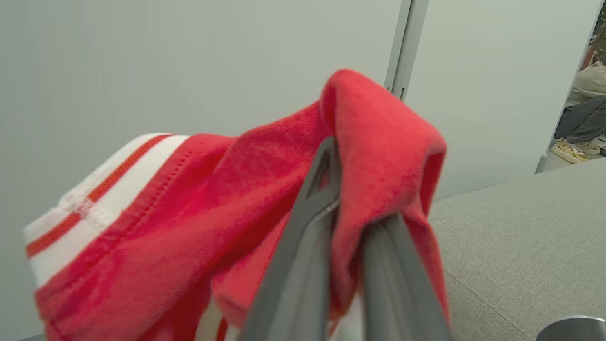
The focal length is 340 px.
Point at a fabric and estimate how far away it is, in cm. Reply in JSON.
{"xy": [590, 118], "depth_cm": 202.2}
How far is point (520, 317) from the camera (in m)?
0.390
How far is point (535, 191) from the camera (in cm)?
67.8
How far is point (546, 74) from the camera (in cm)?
117.5
